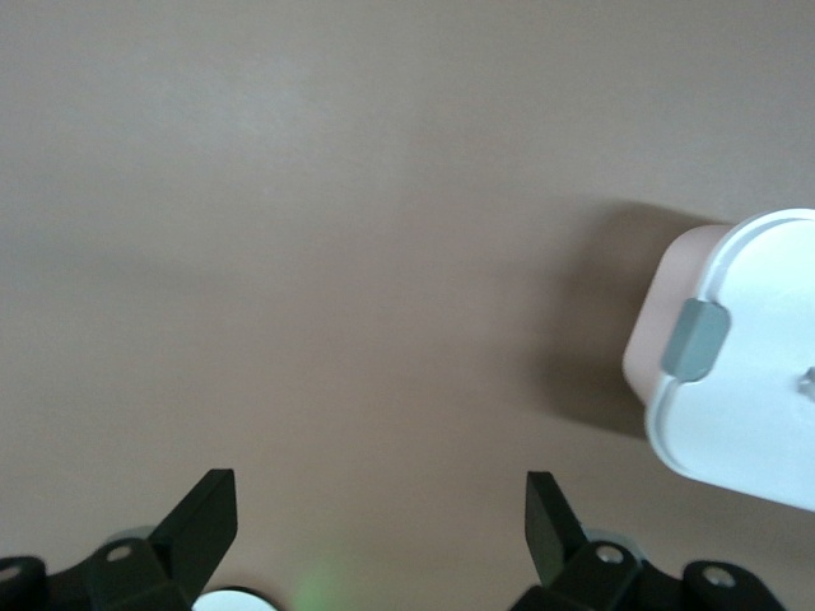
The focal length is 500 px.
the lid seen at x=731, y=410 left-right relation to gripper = right
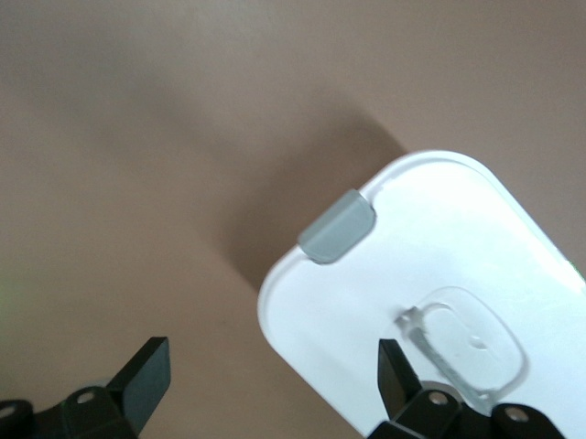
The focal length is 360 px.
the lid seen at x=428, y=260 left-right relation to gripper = right
